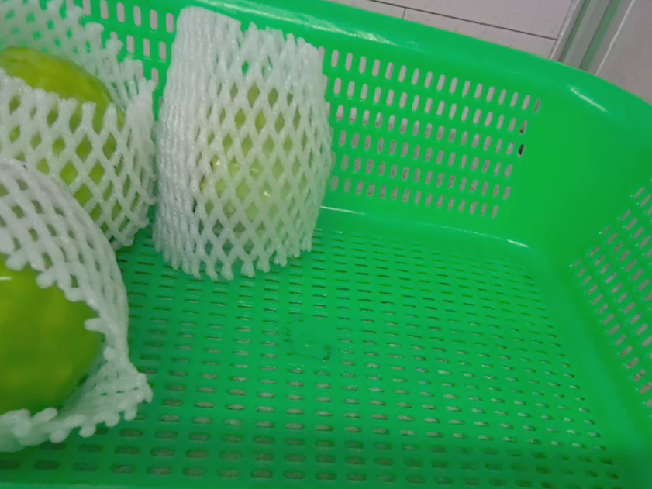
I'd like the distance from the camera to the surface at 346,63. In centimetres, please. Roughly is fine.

27 centimetres from the camera.

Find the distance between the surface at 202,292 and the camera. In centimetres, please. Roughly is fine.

24 centimetres or so.

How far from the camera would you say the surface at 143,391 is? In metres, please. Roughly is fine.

Somewhere near 0.17 metres.

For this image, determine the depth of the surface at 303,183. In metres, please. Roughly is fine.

About 0.24 metres.

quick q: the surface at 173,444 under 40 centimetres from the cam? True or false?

True

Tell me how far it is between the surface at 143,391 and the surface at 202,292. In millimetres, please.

Best guess: 72 millimetres.

